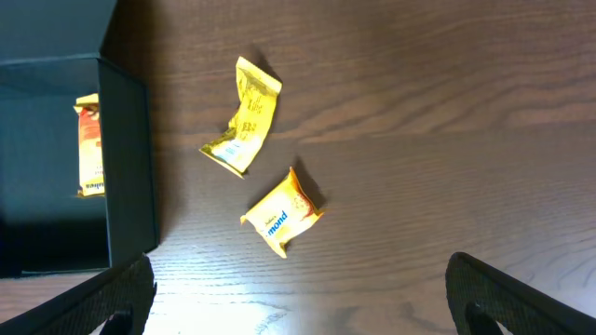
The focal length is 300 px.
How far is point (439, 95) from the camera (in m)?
0.33
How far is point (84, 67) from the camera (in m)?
0.26
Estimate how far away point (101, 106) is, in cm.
25.1
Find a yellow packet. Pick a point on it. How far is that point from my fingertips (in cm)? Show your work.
Where the fingertips would meet: pixel (294, 277), depth ≈ 9.5 cm
Yellow packet: pixel (233, 150), depth ≈ 29.5 cm
Ahead = object depth - fingertip depth = 29.5 - 9.5 = 20.0 cm
Right of the fingertips ≈ -6.0 cm
Down from the fingertips ≈ -5.0 cm
Distance = sqrt(ahead^2 + right^2 + down^2) = sqrt(20.0^2 + (-6.0)^2 + (-5.0)^2) = 21.5 cm
